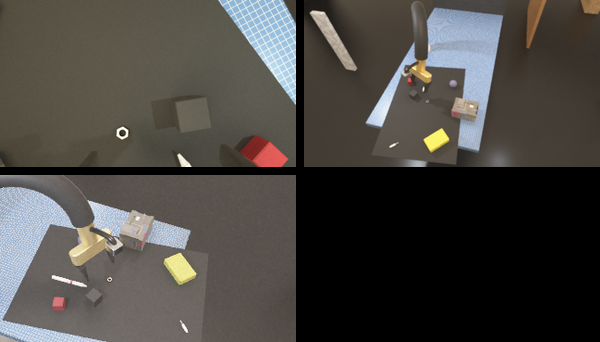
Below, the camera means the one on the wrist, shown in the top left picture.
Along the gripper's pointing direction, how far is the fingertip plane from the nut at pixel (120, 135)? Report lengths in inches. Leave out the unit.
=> 3.3
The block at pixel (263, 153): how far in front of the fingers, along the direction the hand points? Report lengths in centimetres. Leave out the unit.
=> 5.4
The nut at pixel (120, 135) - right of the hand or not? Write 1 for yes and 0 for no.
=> 0
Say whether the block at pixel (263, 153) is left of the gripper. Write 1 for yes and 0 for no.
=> 0
